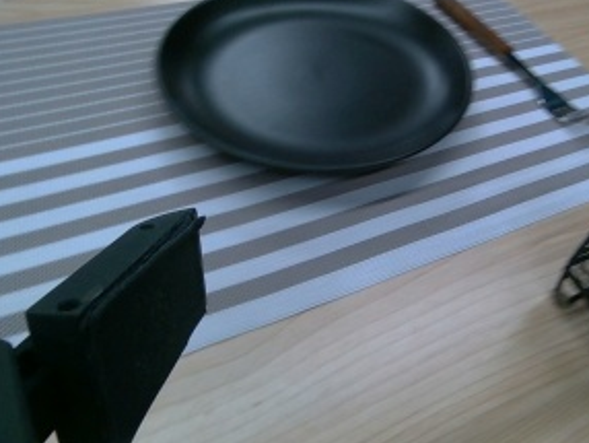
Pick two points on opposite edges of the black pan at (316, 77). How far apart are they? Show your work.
Physical size ~ 20.2 cm
Edges: (158, 67), (469, 84)
Size in the image = sqrt((469 - 158)**2 + (84 - 67)**2) = 311 px
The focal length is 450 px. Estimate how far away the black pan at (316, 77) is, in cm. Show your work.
Distance from the camera = focal length * physical size / size in the image = 450 * 20.2 / 311 = 29.2 cm
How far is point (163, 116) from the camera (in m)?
0.289
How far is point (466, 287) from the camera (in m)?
0.232
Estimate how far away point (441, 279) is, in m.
0.234
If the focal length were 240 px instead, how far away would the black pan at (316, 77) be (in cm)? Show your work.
Distance from the camera = focal length * physical size / size in the image = 240 * 20.2 / 311 = 15.6 cm
